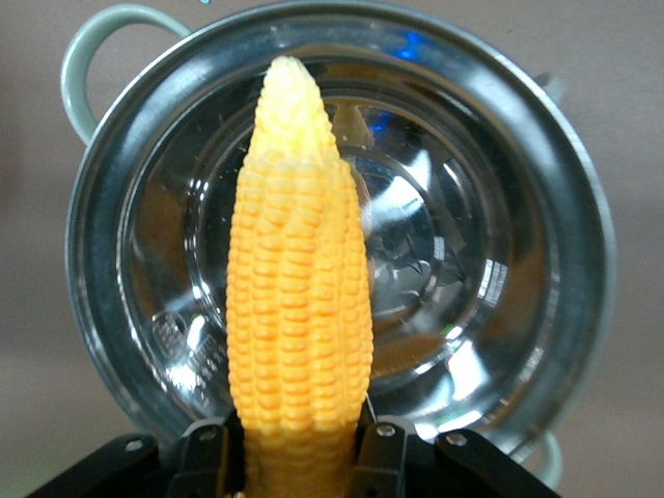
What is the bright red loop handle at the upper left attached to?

The handle is pale green, not red; it's on the metal pot.

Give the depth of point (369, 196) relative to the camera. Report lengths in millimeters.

238

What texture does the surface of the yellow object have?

It is bumpy, with rows of rounded kernels running along its length.

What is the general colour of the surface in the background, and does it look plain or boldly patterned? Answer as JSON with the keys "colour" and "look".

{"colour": "greyish brown", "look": "plain"}

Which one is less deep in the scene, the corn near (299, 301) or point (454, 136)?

corn near (299, 301)

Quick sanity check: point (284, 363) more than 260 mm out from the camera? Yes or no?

No

